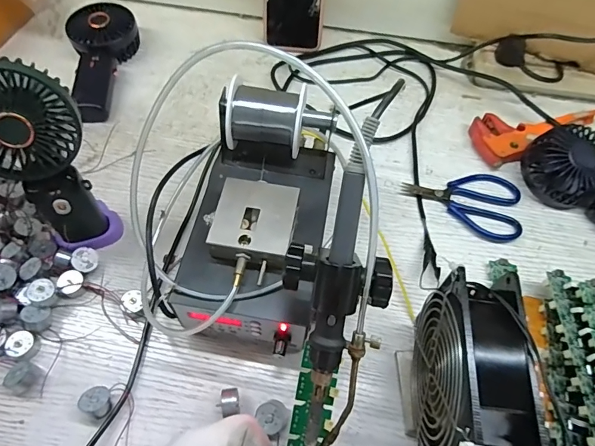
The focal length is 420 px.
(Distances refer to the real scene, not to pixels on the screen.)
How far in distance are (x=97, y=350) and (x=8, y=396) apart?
0.074m

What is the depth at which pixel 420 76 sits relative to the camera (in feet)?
1.874

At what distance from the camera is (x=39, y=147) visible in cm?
33.5

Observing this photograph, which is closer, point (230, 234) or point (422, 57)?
point (230, 234)

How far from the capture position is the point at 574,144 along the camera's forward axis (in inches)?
17.21

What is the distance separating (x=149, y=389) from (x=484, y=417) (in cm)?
25.9

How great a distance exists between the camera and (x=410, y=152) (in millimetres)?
496

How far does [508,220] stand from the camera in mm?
442

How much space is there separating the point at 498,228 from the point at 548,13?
10.86 inches

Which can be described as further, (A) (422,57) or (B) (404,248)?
(A) (422,57)

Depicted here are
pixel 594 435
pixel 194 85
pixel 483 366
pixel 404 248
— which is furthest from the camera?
pixel 194 85

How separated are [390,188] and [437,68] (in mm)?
218

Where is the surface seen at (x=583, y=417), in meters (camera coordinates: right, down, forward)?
(0.225, 0.154, 0.327)

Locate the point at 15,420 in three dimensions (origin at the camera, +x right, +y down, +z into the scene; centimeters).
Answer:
(-22.7, 16.0, 32.7)

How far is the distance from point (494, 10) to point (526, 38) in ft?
0.178

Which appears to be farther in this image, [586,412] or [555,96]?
[555,96]

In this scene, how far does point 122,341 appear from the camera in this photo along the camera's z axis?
368 millimetres

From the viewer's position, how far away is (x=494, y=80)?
1.757 feet

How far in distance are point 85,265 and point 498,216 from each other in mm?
421

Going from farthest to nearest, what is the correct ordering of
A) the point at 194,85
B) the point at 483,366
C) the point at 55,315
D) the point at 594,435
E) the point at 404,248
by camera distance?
the point at 194,85
the point at 404,248
the point at 55,315
the point at 594,435
the point at 483,366

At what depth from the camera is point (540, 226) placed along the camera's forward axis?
17.65 inches

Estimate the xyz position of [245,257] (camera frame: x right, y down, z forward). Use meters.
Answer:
(-0.041, 0.027, 0.323)

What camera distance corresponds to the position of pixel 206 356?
365 millimetres
